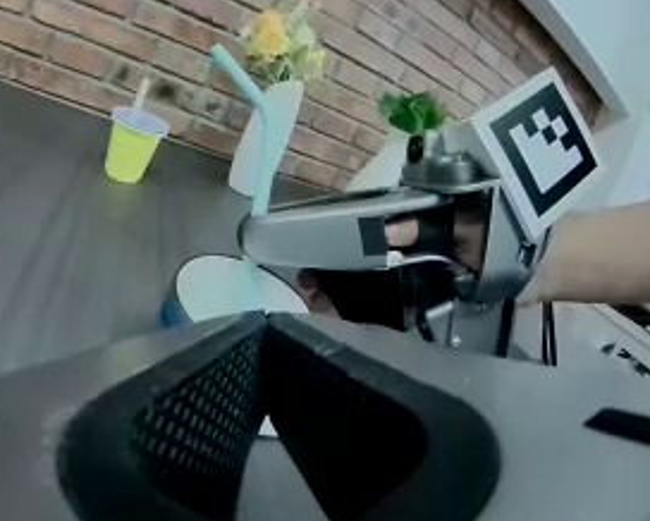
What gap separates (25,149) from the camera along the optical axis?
0.332 meters

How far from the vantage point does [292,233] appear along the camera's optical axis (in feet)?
0.604

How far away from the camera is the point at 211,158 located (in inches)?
26.15

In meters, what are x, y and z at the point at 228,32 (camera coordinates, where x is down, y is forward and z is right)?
(-0.425, 0.569, -0.178)

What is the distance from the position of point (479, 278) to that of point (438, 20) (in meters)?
0.840

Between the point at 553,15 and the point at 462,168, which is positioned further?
the point at 553,15

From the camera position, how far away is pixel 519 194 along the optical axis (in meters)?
0.162

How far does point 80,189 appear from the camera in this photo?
0.341 meters

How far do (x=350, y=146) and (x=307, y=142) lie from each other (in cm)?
11.7

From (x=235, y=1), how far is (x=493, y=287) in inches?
25.86

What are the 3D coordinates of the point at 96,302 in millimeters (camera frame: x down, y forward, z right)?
(40, 245, -166)

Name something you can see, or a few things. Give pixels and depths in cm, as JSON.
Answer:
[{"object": "cup", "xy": [221, 287], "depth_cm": 19.1}]

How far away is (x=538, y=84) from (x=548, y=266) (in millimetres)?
112

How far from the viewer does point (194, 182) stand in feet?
1.723

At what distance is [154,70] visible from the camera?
55.3 cm

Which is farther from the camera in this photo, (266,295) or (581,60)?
(581,60)

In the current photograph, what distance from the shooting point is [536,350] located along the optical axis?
58.3cm

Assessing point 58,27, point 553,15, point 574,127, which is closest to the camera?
point 574,127
